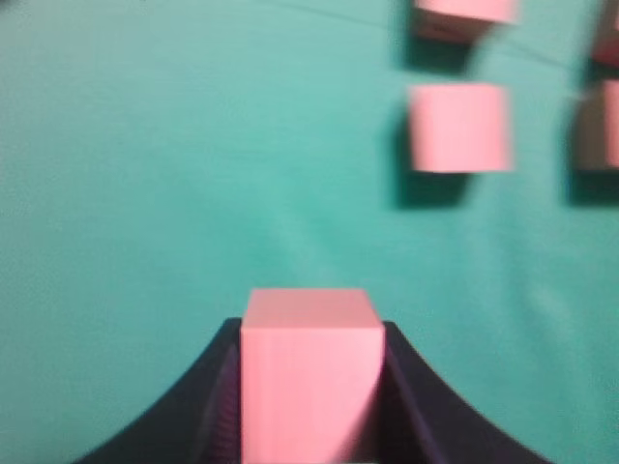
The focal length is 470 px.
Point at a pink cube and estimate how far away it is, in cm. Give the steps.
Location: (312, 343)
Edge pixels: (241, 376), (379, 376)
Size in pixels = 379 − 241 = 138 px
Actual size ≈ 2.9 cm
Distance from the camera = focal length × actual size ÷ size in pixels = 470 × 2.9 ÷ 138 = 9.9 cm
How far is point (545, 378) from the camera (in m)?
0.21
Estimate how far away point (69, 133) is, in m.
0.21
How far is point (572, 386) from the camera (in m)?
0.21
